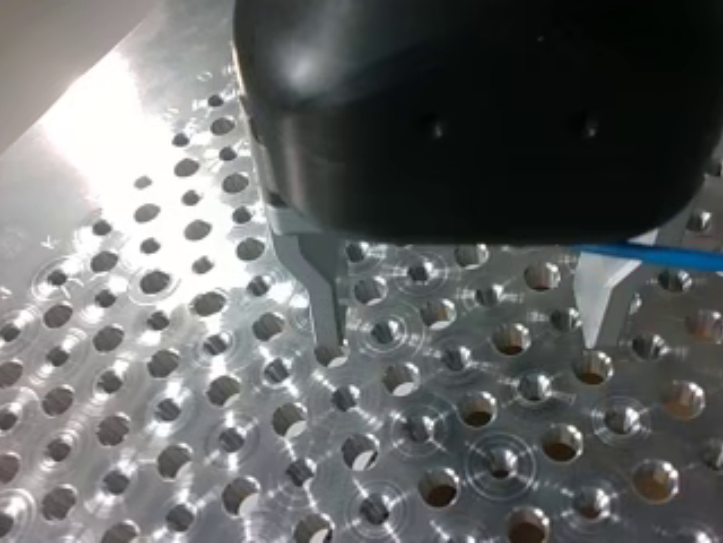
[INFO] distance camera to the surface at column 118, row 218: 8.7 in
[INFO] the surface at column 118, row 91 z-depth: 10.3 in
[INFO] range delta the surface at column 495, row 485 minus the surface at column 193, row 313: -1.9 in
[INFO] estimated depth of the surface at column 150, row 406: 7.0 in
